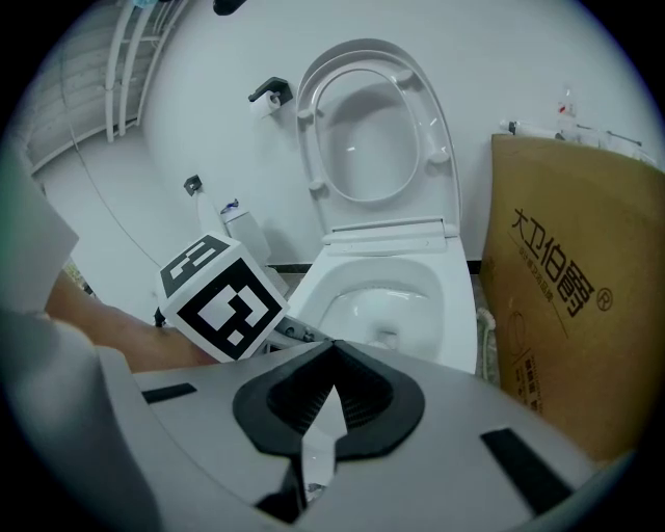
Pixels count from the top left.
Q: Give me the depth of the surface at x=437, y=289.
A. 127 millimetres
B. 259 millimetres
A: B
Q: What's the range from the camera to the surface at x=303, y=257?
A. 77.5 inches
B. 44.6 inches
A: B
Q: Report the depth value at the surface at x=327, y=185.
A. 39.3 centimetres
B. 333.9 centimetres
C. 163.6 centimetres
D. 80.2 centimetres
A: A
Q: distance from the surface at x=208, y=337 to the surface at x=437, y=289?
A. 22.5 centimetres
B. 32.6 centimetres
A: B
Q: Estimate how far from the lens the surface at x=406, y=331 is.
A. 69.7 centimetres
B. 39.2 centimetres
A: B
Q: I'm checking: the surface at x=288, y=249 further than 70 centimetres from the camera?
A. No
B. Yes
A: B
